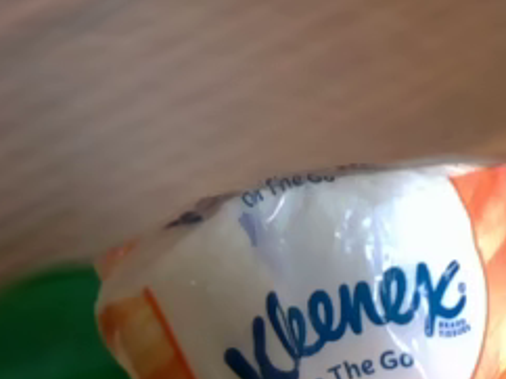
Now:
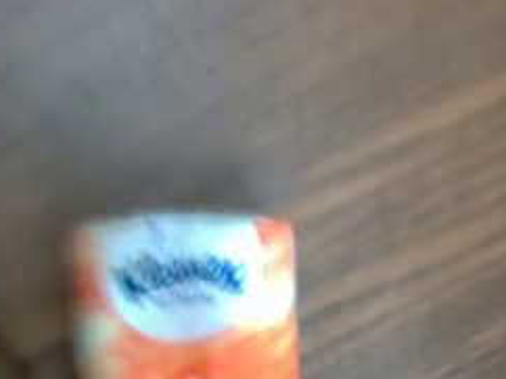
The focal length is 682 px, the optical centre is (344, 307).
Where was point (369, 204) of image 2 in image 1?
hidden
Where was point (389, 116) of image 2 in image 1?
[462, 143]
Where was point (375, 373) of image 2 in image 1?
hidden
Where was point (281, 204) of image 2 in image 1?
hidden
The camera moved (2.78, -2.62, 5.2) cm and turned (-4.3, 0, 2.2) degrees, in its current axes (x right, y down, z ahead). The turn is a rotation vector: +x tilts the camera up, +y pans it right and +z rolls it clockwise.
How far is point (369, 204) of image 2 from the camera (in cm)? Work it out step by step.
Same point in image 1: hidden, so can't triangulate
Depth ≈ 19.3 cm
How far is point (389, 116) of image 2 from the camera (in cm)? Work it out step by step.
Same point in image 1: (462, 143)
Lens distortion: small
With the camera's turn undone = (462, 143) rotated by (4.3, 0, -2.2) degrees = (457, 83)
Disparity in x = 457 - 389 = 68 px
Pixels from centre = 457 - 344 = 113 px
Depth = (focal length · move right - pixels from centre · move ahead) / disparity = (682 · 2.78 - 113 · 5.2) / 68 = (1895.96 - 587.6) / 68 = 1308.36 / 68 = 19.2 cm
